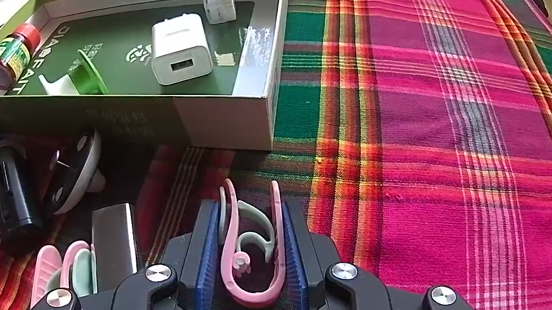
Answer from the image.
Since the box at (x=104, y=15) won't move, the plaid cloth at (x=445, y=138) must go to the left in the image to meet it.
The photo shows the pink-and-white U-shaped clip, relative to the plaid cloth at (x=445, y=138), on the left.
In this shot, the vertical image direction of the box at (x=104, y=15) with respect to the pink-and-white U-shaped clip is up.
Relative to the box at (x=104, y=15), the plaid cloth at (x=445, y=138) in camera depth is closer.
Camera depth of the pink-and-white U-shaped clip relative to the white charger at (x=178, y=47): closer.
